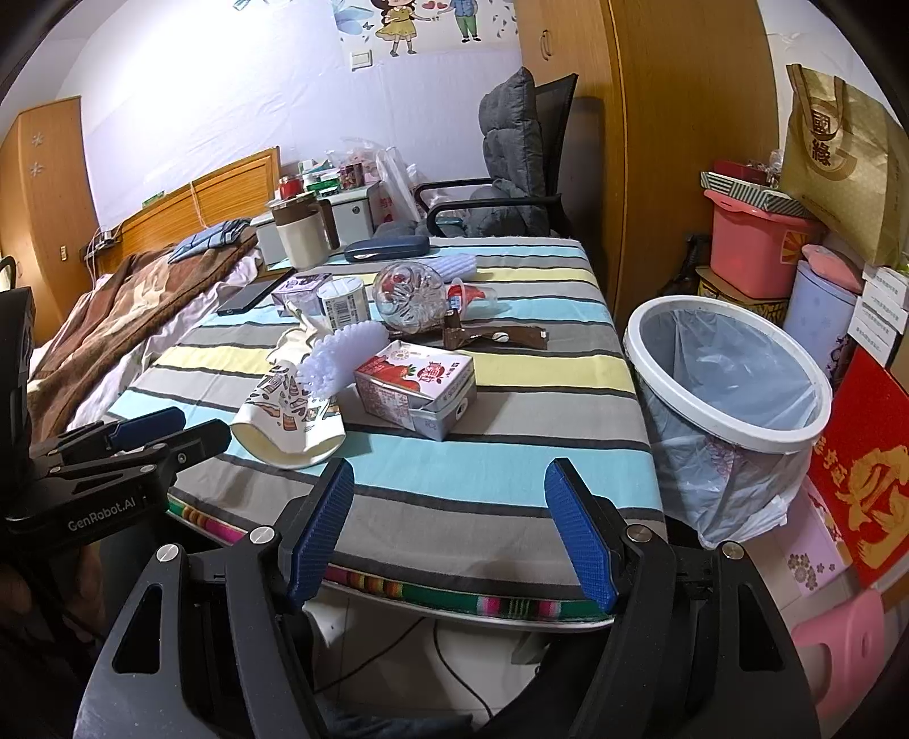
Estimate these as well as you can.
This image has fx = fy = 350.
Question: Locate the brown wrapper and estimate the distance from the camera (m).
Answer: column 495, row 339, 0.297 m

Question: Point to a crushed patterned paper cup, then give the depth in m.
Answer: column 286, row 418, 0.218 m

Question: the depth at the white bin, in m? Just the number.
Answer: 0.334

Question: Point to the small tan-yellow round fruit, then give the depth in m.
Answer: No small tan-yellow round fruit in this image

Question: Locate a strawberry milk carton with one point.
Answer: column 417, row 381

